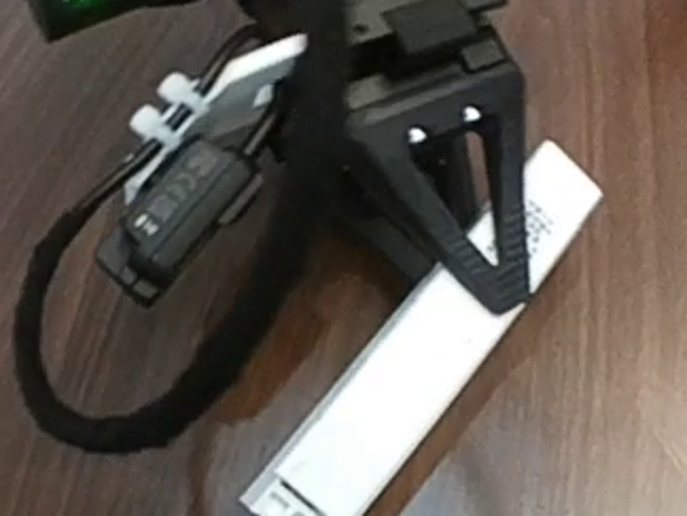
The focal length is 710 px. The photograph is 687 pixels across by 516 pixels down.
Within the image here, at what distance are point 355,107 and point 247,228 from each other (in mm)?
108

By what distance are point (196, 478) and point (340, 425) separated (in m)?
0.070

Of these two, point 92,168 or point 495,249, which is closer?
point 495,249

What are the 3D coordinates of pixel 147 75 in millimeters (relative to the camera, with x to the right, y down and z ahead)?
(-105, -101, 372)

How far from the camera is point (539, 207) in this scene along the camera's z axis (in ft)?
0.786

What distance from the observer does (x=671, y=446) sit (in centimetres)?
22.2

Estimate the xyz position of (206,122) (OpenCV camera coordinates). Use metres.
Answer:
(-0.040, -0.041, 0.208)

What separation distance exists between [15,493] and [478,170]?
233 millimetres

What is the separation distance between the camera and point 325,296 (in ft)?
0.908

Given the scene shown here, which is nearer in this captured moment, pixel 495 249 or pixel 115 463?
pixel 495 249

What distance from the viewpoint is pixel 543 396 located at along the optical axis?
0.240 metres

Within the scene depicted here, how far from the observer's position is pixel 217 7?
1.302 ft

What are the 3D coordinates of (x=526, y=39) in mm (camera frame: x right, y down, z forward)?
(92, -111, 343)

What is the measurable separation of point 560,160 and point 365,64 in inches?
3.33

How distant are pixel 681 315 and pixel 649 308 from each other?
13mm

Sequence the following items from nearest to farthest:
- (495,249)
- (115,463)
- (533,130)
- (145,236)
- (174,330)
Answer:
(145,236), (495,249), (115,463), (174,330), (533,130)

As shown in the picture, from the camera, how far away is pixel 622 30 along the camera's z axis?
1.109ft

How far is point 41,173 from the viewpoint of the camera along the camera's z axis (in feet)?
1.132

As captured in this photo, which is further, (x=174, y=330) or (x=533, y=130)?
(x=533, y=130)

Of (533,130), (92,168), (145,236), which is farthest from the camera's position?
(92,168)

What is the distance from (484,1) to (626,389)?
0.458ft

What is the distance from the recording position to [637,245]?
0.880ft

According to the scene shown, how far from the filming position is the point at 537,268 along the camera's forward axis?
0.232 m
